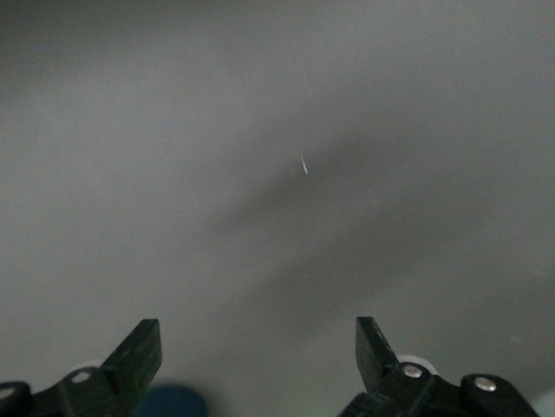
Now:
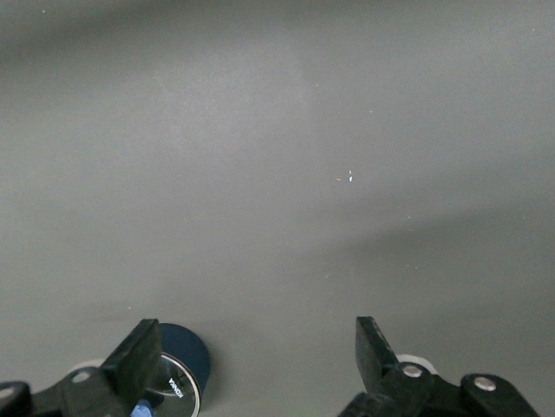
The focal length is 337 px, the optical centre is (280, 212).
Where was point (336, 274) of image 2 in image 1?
[313, 270]
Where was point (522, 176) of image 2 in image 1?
[460, 125]
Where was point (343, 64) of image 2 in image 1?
[268, 45]
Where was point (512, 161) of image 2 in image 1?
[449, 112]
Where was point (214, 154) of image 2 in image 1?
[145, 182]
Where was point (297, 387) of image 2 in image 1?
[303, 392]
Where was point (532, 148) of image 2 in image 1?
[462, 96]
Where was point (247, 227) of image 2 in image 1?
[207, 252]
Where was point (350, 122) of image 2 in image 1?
[291, 109]
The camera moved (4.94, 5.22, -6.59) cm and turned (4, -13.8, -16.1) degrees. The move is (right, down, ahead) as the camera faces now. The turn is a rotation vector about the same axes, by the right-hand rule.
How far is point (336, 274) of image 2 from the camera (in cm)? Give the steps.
Same point in image 1: (313, 270)
Lens distortion: small
With the camera's turn undone = (313, 270) rotated by (-4, 13.8, 16.1) degrees = (376, 317)
Shift in y = 317 − 274 = 43 px
Pixels from centre = 317 − 212 = 105 px
Depth = (focal length × move down − pixels from centre × move ahead) / shift = (337 × 5.22 − 105 × (-6.59)) / 43 = (1759.14 − (-691.95)) / 43 = 2451.09 / 43 = 57.0 cm
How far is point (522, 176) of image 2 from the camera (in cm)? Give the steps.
Same point in image 1: (460, 125)
Lens distortion: small
With the camera's turn undone = (460, 125) rotated by (-4, 13.8, 16.1) degrees = (597, 211)
Shift in x = 597 − 522 = 75 px
Pixels from centre = 597 − 280 = 317 px
Depth = (focal length × move right − pixels from centre × move ahead) / shift = (337 × 4.94 − 317 × (-6.59)) / 75 = (1664.78 − (-2089.03)) / 75 = 3753.81 / 75 = 50.1 cm
